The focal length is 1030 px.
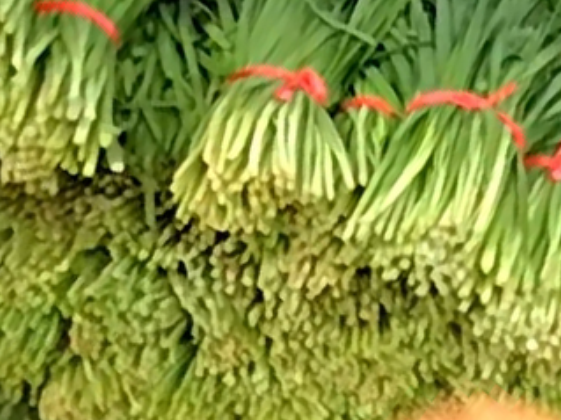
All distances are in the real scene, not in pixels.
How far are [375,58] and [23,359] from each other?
0.388m

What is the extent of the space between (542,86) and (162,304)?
1.152 feet

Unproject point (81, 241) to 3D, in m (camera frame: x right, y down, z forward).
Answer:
(-0.166, 0.026, 0.864)

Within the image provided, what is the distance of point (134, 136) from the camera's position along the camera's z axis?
30.51 inches

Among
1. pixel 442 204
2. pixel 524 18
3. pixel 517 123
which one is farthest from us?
pixel 524 18

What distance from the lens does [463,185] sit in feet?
2.210

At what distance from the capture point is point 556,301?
70.4 centimetres

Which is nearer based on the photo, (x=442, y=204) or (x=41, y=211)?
(x=442, y=204)

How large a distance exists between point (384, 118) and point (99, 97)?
21.2 cm

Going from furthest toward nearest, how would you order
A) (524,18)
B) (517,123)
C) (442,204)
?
(524,18) > (517,123) > (442,204)

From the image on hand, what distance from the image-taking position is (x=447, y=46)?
77.5 centimetres

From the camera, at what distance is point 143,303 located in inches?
33.30

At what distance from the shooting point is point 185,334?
864 mm

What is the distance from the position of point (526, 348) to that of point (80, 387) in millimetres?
383

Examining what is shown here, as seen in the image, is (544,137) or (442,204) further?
(544,137)

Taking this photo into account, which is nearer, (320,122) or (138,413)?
(320,122)

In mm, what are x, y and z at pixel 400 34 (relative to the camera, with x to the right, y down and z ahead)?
(99, -146, 847)

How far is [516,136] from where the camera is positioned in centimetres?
73.6

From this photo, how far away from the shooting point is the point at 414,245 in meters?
0.676

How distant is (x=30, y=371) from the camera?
0.881m

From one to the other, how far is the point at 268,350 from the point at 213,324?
5.5cm

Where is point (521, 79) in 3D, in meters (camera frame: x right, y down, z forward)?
(0.185, -0.100, 0.784)

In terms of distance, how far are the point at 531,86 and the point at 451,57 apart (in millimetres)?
75
